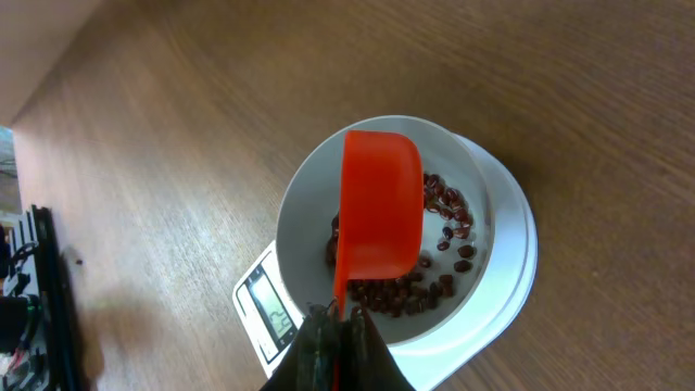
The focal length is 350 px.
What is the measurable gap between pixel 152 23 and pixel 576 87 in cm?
62.1

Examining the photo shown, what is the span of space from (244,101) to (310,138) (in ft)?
0.38

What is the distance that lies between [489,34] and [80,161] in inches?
23.54

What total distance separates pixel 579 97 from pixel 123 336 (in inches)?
18.67

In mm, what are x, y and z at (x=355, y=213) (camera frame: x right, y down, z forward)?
(4, 6, 112)

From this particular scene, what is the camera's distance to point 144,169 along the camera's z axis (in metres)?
0.45

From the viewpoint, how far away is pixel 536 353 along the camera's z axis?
0.20 metres

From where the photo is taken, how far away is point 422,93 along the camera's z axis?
293 millimetres

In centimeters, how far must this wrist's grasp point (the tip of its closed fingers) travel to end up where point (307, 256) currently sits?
12.0

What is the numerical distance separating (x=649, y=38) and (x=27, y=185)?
85.5cm

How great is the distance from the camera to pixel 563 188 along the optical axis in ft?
0.73

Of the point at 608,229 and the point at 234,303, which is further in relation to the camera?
the point at 234,303

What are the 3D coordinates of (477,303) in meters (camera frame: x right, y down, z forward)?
(0.071, 0.058, 0.187)

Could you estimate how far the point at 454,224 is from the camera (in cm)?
20.3

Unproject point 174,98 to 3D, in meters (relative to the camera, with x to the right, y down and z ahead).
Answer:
(-0.229, -0.130, 0.473)

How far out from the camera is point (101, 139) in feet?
1.76

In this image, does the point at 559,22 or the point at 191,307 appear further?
the point at 191,307

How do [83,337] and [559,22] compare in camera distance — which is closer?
[559,22]

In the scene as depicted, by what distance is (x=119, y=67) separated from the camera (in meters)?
0.58

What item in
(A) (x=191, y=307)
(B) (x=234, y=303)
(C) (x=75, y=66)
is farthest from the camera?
(C) (x=75, y=66)

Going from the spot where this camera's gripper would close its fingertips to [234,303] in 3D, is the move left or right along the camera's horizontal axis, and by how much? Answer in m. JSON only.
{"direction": "left", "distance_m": 0.100}

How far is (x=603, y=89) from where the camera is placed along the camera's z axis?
0.755 ft

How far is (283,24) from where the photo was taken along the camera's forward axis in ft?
1.35

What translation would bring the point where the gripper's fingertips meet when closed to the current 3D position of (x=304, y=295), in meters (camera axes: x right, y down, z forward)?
(-0.022, 0.021, 0.099)

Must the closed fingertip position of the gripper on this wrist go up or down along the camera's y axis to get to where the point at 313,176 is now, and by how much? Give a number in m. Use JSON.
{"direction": "up", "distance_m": 0.046}

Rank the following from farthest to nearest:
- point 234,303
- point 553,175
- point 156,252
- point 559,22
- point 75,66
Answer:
point 75,66 > point 156,252 > point 234,303 > point 559,22 > point 553,175
